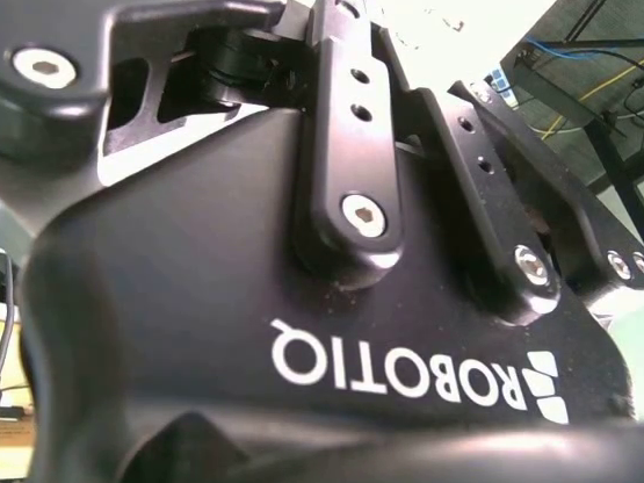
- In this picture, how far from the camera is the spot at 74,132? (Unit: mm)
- Around 70 mm.
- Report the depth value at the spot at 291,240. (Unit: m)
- That's 0.073 m.
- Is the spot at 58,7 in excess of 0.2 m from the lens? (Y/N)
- N.
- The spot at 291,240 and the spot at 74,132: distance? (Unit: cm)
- Looks like 3.6 cm.
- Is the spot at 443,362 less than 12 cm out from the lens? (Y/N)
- Y.
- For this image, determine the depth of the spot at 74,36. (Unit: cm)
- That's 7.3 cm.
